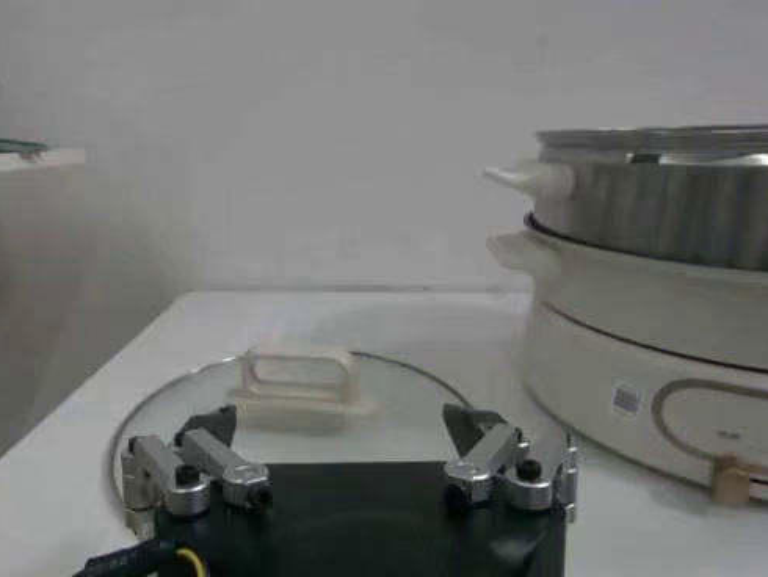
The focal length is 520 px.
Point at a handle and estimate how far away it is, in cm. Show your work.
Position in the image: (546, 181)
Edges: (491, 179), (574, 179)
Apparent size = 574 - 491 = 83 px
True size ≈ 5.5 cm
Depth = focal length × true size / apparent size = 520 × 5.5 / 83 = 34.5 cm
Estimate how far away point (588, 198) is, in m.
0.33
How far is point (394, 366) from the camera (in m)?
0.50
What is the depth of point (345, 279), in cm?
75.4
